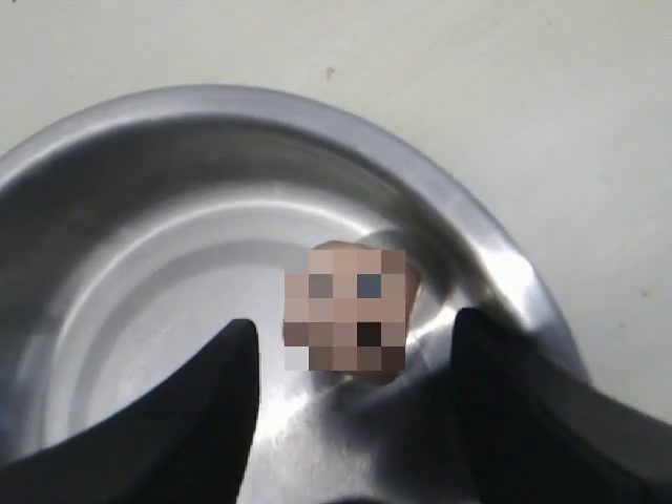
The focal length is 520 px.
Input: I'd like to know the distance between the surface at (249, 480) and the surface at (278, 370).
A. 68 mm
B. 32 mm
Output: B
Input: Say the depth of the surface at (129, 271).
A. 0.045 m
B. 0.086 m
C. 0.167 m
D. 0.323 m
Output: C
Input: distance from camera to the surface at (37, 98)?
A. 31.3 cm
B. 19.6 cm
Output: B
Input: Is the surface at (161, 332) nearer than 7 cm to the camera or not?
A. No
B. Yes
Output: A
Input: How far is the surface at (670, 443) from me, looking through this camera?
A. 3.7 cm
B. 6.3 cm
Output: B
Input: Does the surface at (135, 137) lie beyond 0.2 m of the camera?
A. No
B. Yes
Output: A
